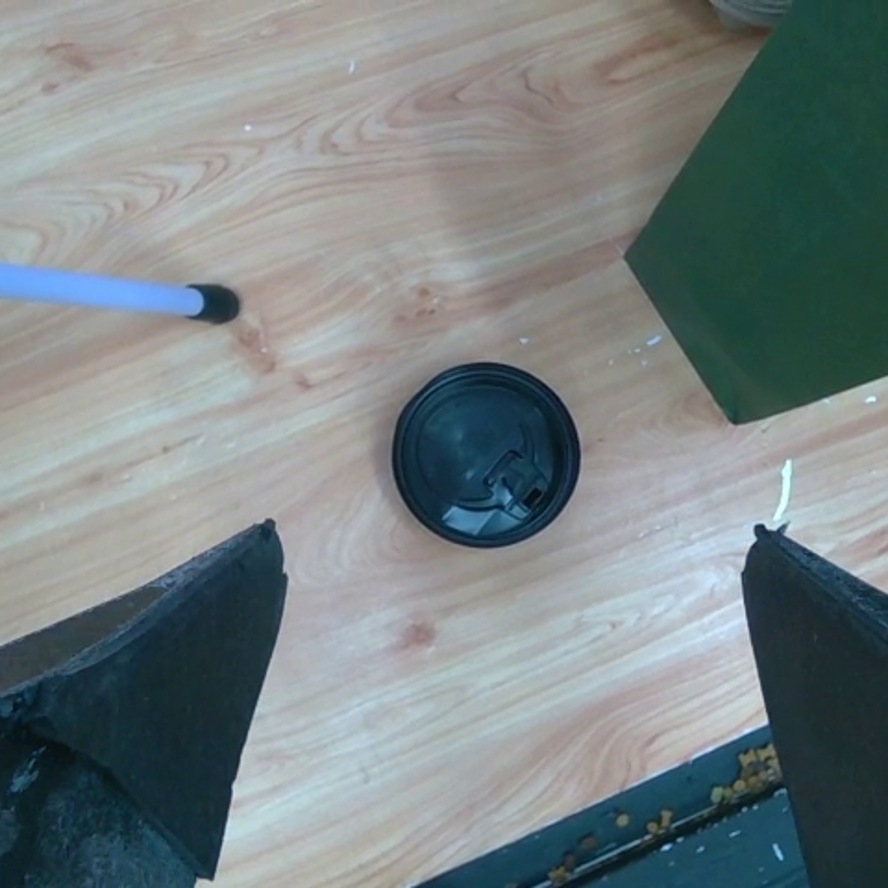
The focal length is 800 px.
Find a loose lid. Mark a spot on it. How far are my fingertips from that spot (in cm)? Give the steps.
Where the fingertips would meet: at (514, 545), depth ≈ 14.9 cm
Loose lid: at (485, 454), depth ≈ 40.3 cm
Forward = object depth − fingertip depth = 40.3 − 14.9 = 25.4 cm
Right of the fingertips ≈ -1.7 cm
Down from the fingertips ≈ -1.6 cm
Distance = √(forward² + right² + down²) = √(25.4² + (-1.7)² + (-1.6)²) = 25.5 cm
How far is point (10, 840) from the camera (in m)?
0.068
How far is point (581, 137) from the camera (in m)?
0.437
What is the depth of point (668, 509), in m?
0.425
